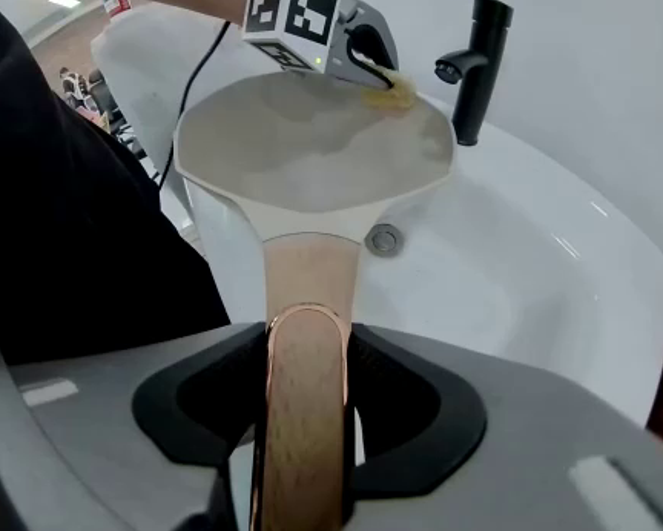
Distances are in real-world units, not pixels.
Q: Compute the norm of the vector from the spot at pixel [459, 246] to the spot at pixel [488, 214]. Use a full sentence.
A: The 3D distance between the spot at pixel [459, 246] and the spot at pixel [488, 214] comes to 54 mm.
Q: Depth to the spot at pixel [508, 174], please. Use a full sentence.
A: The camera sees the spot at pixel [508, 174] at a depth of 244 mm.
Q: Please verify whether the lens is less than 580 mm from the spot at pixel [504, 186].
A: Yes
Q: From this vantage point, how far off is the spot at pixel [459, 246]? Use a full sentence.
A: The spot at pixel [459, 246] lies at roughly 271 mm from the camera.
